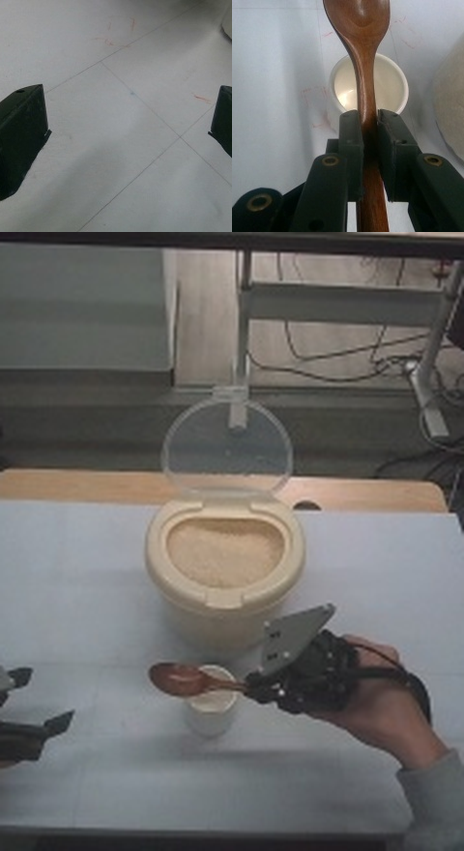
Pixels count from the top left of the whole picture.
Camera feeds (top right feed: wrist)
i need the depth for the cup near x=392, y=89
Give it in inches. Depth: 7.0 in.
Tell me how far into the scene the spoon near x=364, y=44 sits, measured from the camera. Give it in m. Maybe 0.102 m.
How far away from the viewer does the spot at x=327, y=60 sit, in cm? 24.7 cm or so.
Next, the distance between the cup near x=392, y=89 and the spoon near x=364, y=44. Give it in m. Around 0.084 m, point to point.
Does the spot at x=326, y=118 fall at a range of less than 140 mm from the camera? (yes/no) No.
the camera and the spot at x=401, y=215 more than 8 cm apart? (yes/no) Yes.
